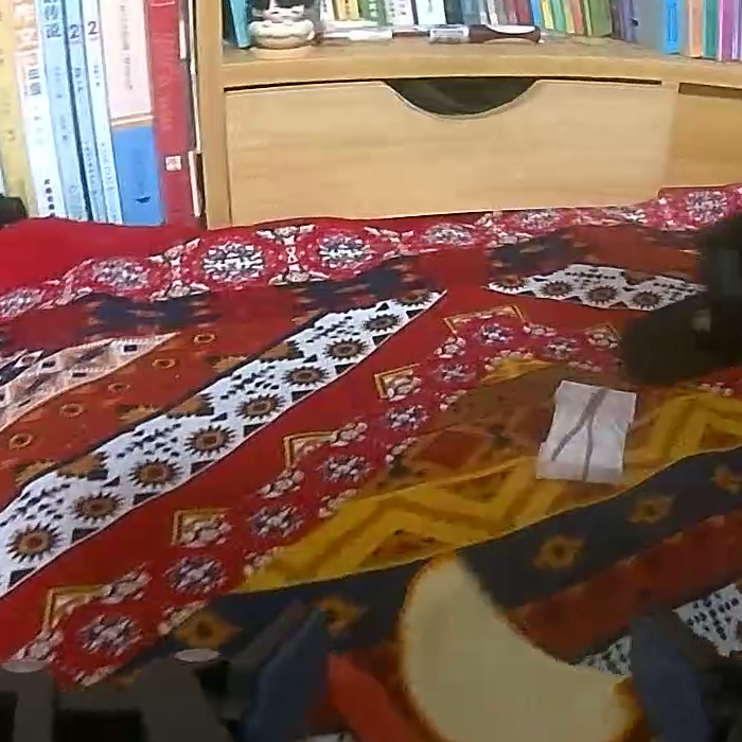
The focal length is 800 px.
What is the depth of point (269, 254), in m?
0.347
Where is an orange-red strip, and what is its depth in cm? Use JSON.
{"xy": [394, 738], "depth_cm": 16.7}
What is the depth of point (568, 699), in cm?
17.8
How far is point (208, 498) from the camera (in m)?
0.228
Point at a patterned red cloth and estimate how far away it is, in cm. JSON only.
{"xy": [65, 417], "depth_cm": 25.2}
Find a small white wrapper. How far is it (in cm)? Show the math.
Position in the image: (584, 431)
Opposite edges: (549, 428), (626, 442)
Size in pixels = sqrt((626 - 549)**2 + (442 - 428)**2) = 78 px
Real size ~ 2.6 cm
Distance from the camera = focal length * real size / size in pixels = 800 * 2.6 / 78 = 26.7 cm
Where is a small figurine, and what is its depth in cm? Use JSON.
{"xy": [283, 6], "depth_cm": 33.2}
